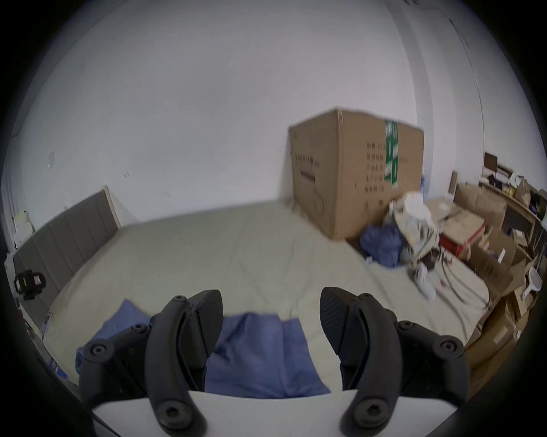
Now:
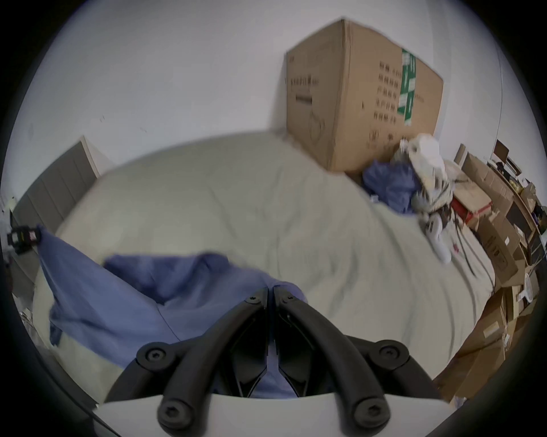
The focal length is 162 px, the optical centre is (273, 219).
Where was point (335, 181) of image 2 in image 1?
[337, 249]
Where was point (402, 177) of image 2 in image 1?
[390, 239]
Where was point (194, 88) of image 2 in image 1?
[212, 160]
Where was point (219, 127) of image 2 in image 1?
[235, 197]
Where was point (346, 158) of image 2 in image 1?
[345, 228]
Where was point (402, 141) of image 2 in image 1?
[391, 203]
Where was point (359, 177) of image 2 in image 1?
[356, 242]
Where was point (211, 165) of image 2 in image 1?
[235, 237]
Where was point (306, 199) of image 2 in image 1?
[315, 268]
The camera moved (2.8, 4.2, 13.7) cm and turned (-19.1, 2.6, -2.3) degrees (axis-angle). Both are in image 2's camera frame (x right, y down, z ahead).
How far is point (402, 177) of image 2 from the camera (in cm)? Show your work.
Same point in image 1: (390, 239)
Lens distortion: too large to triangulate
Depth: about 35.1 cm
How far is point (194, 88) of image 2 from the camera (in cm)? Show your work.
Same point in image 1: (212, 160)
Lens distortion: too large to triangulate
Depth: about 64.7 cm
